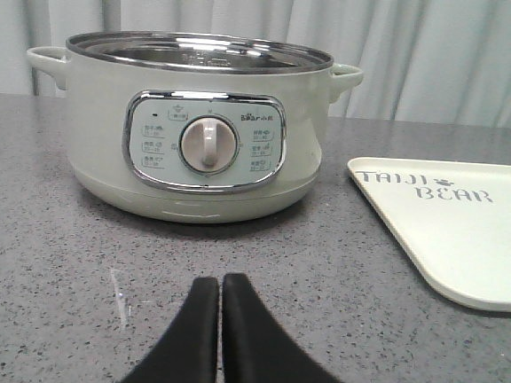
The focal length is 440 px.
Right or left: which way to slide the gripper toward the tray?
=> Right.
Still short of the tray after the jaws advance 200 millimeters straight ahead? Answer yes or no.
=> Yes.
